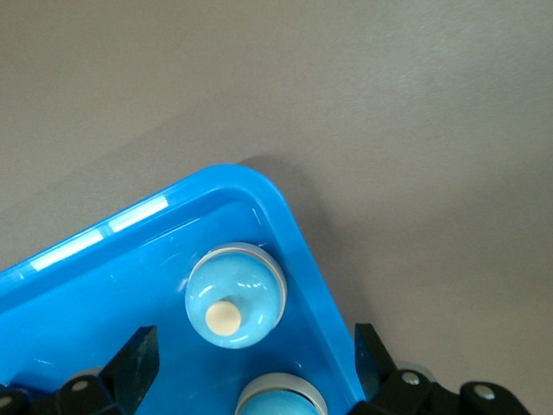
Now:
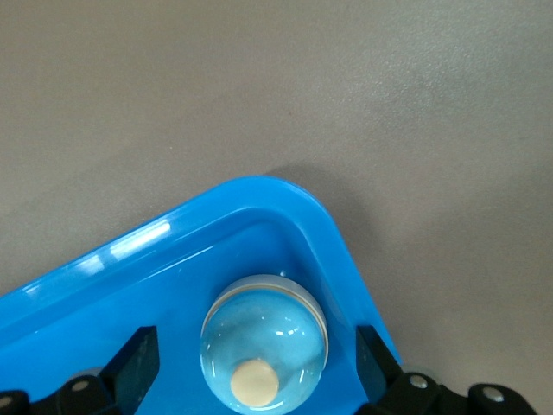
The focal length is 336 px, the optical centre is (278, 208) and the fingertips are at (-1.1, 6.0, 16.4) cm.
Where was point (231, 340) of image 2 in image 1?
[208, 288]
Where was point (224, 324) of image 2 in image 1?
[203, 278]
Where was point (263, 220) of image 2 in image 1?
[236, 198]
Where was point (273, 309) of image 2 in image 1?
[240, 266]
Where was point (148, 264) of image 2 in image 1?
[144, 234]
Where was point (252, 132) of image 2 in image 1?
[227, 130]
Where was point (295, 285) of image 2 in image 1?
[261, 251]
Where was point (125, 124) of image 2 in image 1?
[128, 122]
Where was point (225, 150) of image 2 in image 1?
[206, 144]
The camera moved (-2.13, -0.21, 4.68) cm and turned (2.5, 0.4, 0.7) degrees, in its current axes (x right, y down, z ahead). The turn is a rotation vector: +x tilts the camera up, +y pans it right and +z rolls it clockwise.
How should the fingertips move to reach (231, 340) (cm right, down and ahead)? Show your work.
Match in image 1: (208, 288)
Lens distortion: small
Without the rotation = (208, 288) rotated by (-2.5, -0.4, -0.7) degrees = (206, 305)
Disparity in y = 305 − 340 = -35 px
Pixels from centre = 305 − 208 = 97 px
Depth = (focal length × move down − pixels from centre × move ahead) ÷ disparity = (336 × (-0.21) − 97 × 4.68) ÷ (-35) = (-70.56 − 453.96) ÷ (-35) = -524.52 ÷ (-35) = 15.0 cm
Right of the camera = (x − centre x) × depth ÷ focal length = (231 − 278) × 15.0 ÷ 336 = -2.1 cm
Down from the camera = (y − centre y) × depth ÷ focal length = (340 − 208) × 15.0 ÷ 336 = 5.9 cm
From the fingertips = (right, down, depth) − fingertips = (-2.1, 5.9, 15.0) − (-1.1, 6.0, 16.4) = (-1.0, -0.1, -1.4) cm
Is that point where the fingertips would close? yes
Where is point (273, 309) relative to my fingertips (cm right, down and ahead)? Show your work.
Match in image 1: (240, 266)
Lens distortion: small
Without the rotation = (240, 266) rotated by (-2.5, -0.4, -0.7) degrees = (238, 282)
Disparity in x = 238 − 273 = -35 px
Pixels from centre = 238 − 278 = -40 px
Depth = (focal length × move right − pixels from centre × move ahead) ÷ disparity = (336 × (-2.13) − (-40) × 4.68) ÷ (-35) = (-715.68 − (-187.2)) ÷ (-35) = -528.48 ÷ (-35) = 15.1 cm
Right of the camera = (x − centre x) × depth ÷ focal length = (273 − 278) × 15.1 ÷ 336 = -0.2 cm
Down from the camera = (y − centre y) × depth ÷ focal length = (309 − 208) × 15.1 ÷ 336 = 4.5 cm
From the fingertips = (right, down, depth) − fingertips = (-0.2, 4.5, 15.1) − (-1.1, 6.0, 16.4) = (0.9, -1.5, -1.3) cm
Is that point where the fingertips would close? maybe
